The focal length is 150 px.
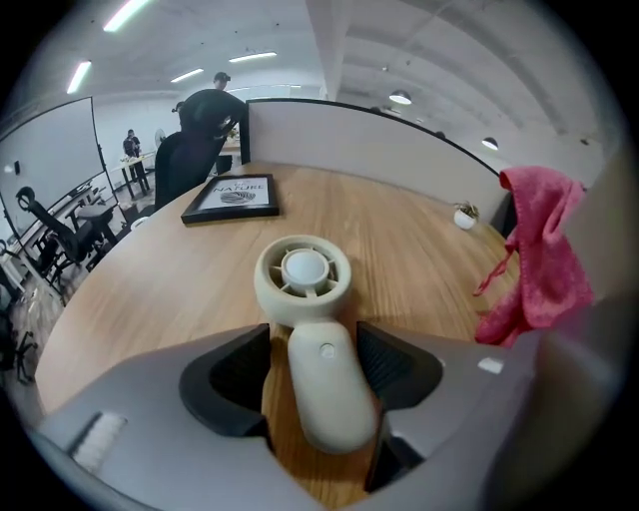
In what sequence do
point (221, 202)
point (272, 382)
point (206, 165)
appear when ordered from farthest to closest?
point (206, 165)
point (221, 202)
point (272, 382)

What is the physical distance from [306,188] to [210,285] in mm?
299

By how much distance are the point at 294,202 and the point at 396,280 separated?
22.1cm

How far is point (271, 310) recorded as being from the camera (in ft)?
0.30

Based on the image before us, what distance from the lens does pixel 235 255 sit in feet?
0.52

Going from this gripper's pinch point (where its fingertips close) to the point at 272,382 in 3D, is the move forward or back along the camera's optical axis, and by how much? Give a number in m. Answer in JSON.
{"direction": "back", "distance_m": 0.029}

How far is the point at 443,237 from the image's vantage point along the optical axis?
0.27 m

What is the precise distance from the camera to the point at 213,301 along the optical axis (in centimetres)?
11.5

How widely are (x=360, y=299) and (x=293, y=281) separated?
0.08 m

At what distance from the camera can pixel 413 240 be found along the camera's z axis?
23.8cm

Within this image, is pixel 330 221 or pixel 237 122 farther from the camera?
pixel 237 122

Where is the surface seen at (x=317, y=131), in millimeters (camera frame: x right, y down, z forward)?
(7, -437, 456)

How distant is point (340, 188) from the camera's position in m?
0.39

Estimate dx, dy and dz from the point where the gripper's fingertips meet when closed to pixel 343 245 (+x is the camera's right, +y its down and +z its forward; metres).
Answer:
(0.031, -0.063, 0.089)

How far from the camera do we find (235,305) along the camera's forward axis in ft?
0.38

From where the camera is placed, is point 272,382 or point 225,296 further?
point 225,296

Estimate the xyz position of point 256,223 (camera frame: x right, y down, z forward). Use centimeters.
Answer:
(-8.7, -4.3, 21.1)

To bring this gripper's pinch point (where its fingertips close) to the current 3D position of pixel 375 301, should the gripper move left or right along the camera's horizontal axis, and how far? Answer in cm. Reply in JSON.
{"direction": "right", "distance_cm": 5.2}

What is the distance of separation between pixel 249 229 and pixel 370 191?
1.192ft

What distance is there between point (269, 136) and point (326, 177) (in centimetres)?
30.0

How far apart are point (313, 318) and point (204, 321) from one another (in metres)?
0.09

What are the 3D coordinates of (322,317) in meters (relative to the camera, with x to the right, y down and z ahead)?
(0.005, 0.040, 0.087)

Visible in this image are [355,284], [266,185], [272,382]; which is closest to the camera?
[272,382]

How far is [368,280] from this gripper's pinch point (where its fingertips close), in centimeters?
7.3

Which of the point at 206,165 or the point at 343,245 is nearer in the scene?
the point at 343,245

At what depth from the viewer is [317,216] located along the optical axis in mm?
247

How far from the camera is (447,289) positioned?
0.521 feet
